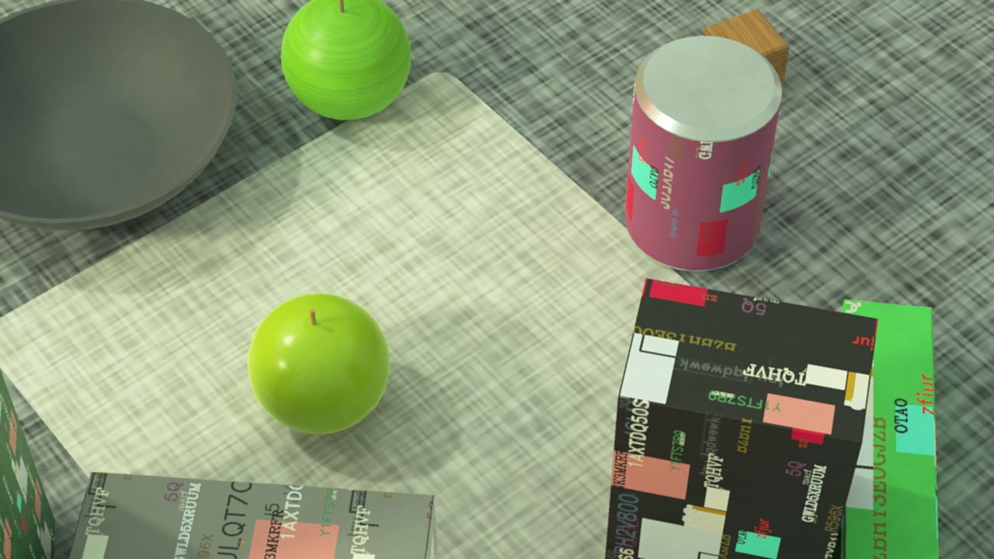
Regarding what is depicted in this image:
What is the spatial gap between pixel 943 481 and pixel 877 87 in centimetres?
27.2

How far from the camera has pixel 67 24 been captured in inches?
42.10

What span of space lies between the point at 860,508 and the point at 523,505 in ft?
0.53

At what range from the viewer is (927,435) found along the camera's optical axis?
2.904ft

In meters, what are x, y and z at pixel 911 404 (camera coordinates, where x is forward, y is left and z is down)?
(0.897, -0.201, 0.060)

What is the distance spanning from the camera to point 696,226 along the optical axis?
962 mm

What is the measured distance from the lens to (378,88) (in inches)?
40.52

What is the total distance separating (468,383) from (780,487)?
0.716 feet

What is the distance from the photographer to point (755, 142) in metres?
0.92

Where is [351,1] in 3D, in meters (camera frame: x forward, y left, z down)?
(1.032, 0.081, -0.155)

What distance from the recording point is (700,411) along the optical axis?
753 mm

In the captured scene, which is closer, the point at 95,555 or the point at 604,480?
the point at 95,555

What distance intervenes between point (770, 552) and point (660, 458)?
3.09 inches

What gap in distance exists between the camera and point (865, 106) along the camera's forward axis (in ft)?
3.52

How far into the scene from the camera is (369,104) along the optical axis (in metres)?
1.03

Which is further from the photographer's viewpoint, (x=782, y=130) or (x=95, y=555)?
(x=782, y=130)

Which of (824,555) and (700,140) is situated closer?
(824,555)

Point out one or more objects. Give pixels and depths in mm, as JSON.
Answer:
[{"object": "bowl", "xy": [106, 110], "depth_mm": 1067}]
